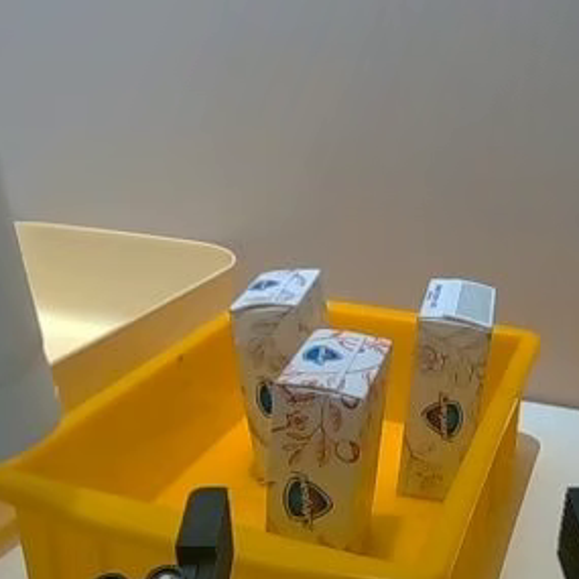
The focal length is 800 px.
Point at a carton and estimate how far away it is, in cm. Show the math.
Position in the image: (456, 322)
Opposite edges: (433, 499), (461, 281)
Apparent size = √((461 - 433)² + (499 - 281)²) = 220 px
True size ≈ 11.1 cm
Depth = focal length × true size / apparent size = 800 × 11.1 / 220 = 40.4 cm
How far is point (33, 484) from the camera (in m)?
0.29
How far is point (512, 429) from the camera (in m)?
0.42
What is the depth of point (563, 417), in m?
0.52
